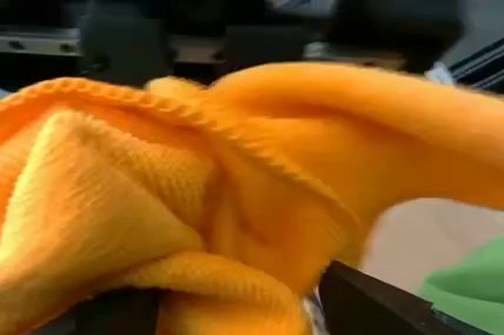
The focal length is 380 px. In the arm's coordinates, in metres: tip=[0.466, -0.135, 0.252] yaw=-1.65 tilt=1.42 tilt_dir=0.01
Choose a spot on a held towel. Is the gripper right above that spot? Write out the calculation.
Held towel: at (183, 235)
Going straight down, the gripper lands at: (245, 281)
Error right in the image ≈ -0.002 m
Error up in the image ≈ -0.011 m (measured parallel to the ground, though from here the point appears above the landing spot)
Image right, in the arm's axes = (cos(yaw), sin(yaw)) = (cos(-1.65), sin(-1.65)) = (-0.079, -0.997)
Image up, in the arm's axes = (-sin(yaw), cos(yaw)) = (0.997, -0.079)
Move = error right × image right + error up × image up = -0.002 × (-0.079, -0.997) + (-0.011) × (0.997, -0.079) = (-0.011, 0.003) m
Target = tip + move = (0.466, -0.135) + (-0.011, 0.003) = (0.455, -0.132) m
Distance to move = √((-0.011)² + 0.003²) = 0.011 m
Lined up (within 0.02 m)? 0.011 < 0.02, so yes
